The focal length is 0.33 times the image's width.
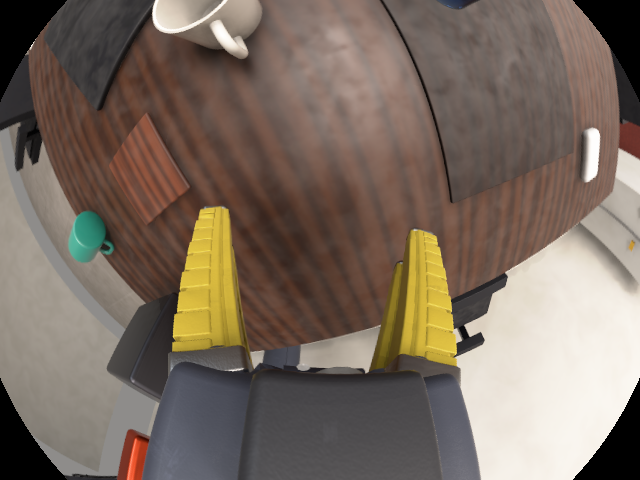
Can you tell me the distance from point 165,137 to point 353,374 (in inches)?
13.01

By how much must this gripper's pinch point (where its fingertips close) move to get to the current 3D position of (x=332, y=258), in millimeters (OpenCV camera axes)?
(21, 28, 179)

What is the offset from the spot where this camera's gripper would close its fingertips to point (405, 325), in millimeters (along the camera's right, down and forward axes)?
(33, 31, -77)

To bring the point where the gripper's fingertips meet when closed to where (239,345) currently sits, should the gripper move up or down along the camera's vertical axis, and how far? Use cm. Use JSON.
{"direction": "down", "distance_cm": 3.0}

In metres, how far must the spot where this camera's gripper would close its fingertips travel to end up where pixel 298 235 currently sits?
0.16

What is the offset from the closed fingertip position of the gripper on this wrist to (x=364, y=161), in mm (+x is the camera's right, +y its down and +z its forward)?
(56, -98, 95)

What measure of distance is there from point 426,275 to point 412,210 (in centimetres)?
20.9

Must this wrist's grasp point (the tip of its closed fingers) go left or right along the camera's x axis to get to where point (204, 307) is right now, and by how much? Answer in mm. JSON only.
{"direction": "left", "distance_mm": 39}

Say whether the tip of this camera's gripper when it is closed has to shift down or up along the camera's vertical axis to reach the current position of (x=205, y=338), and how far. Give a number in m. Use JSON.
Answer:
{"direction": "down", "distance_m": 0.030}

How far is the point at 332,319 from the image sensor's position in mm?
419

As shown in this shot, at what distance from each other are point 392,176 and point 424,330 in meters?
0.23

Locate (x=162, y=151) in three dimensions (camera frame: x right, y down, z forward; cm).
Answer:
(-21.9, -12.3, 21.6)

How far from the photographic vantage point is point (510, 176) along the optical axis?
0.747 feet

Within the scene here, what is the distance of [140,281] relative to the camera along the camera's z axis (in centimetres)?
37.7

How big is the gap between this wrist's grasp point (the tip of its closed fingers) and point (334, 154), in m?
0.14

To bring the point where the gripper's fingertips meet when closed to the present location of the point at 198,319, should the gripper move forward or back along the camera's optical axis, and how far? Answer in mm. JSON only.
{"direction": "back", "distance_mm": 88}

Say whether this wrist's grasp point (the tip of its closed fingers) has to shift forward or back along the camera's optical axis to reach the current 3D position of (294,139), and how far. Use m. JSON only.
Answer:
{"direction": "forward", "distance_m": 0.081}

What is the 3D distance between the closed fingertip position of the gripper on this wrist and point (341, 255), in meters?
0.18

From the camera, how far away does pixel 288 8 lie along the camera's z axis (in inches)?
5.15

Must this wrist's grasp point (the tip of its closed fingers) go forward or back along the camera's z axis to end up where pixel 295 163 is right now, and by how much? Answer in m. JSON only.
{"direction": "forward", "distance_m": 0.097}
